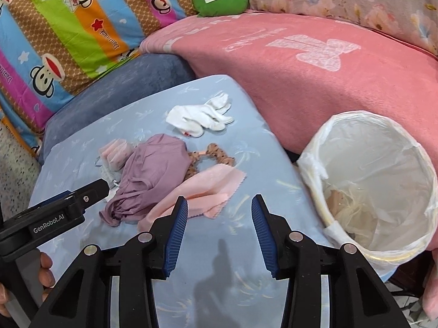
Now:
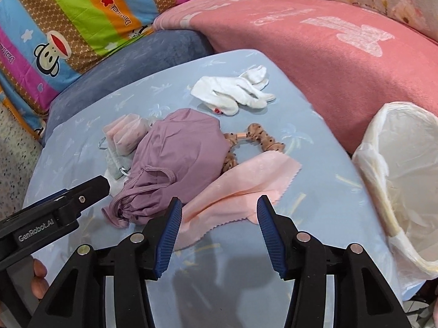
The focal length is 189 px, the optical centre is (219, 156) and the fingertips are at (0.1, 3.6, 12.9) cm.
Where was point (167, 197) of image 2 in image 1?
[146, 199]
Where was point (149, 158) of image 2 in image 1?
[134, 172]
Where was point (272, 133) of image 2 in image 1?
[227, 150]
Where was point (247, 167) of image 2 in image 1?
[200, 177]
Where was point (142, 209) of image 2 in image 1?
[129, 209]
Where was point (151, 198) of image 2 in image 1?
[135, 201]
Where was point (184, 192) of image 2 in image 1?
[156, 195]
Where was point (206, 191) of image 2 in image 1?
[170, 194]
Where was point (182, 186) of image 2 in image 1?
[155, 191]
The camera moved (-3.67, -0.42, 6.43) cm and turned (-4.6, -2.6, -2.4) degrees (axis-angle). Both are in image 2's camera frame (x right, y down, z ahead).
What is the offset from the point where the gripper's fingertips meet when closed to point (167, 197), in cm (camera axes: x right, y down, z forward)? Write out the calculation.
Same point in image 1: (146, 199)
Lens distortion: too large to triangulate
Depth by eye ~ 15.4 cm
Right of the camera ~ -4.4 cm
Down from the camera ~ 3.5 cm
Offset = (right, down, depth) - fingertips = (-4.4, 3.5, 15.4) - (0.1, 3.6, 12.9) = (-4.5, -0.1, 2.5) cm
If I closed now, would that point be between the fingertips? no
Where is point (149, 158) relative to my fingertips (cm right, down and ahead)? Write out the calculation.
Same point in image 1: (134, 172)
Lens distortion: small
Corrected for the turn = (134, 172) rotated by (4.6, 2.6, 2.4) degrees = (144, 153)
Disparity in x = 144 - 149 = -5 px, too small to triangulate
Depth by eye ~ 18.4 cm
Right of the camera ~ -7.1 cm
Down from the camera ~ 0.2 cm
Offset = (right, down, depth) - fingertips = (-7.1, 0.2, 18.4) - (0.1, 3.6, 12.9) = (-7.2, -3.4, 5.5) cm
If I closed now, would that point be between the fingertips? no
